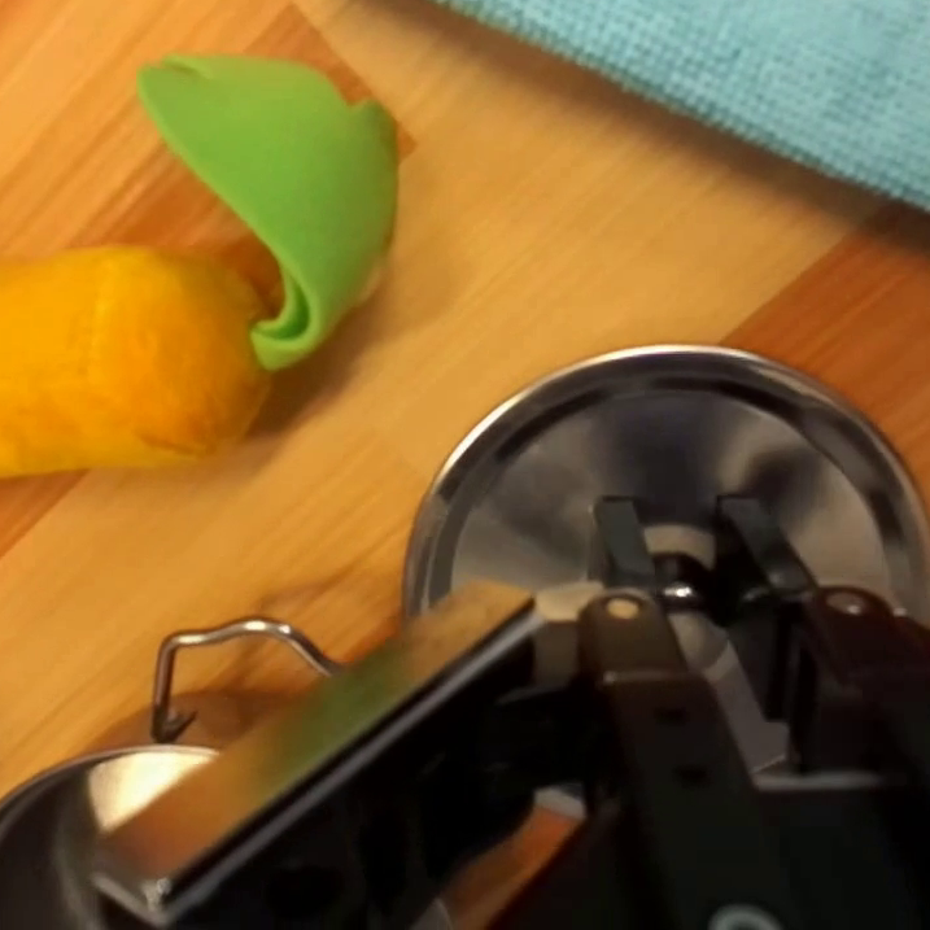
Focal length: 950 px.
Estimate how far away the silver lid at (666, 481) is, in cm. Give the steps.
True span ≈ 8.6 cm
Edge pixels: (435, 479), (913, 485)
Span in pixels = √((913 - 435)² + (485 - 479)²) = 478 px
Distance = focal length · true span / span in pixels = 950 · 8.6 / 478 = 17.1 cm
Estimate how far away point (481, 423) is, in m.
0.173
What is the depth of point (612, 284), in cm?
16.7
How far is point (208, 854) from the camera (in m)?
0.083
